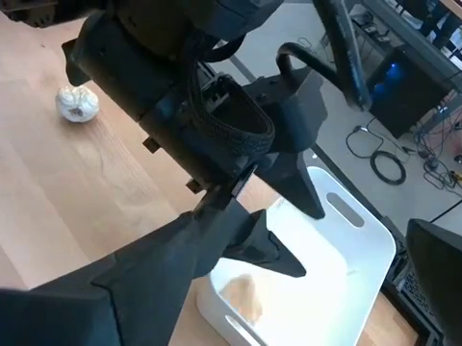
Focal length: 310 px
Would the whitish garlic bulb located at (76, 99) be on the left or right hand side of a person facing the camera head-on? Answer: right
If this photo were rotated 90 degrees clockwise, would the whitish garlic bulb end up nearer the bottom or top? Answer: top
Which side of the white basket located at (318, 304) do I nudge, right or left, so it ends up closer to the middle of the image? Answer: right
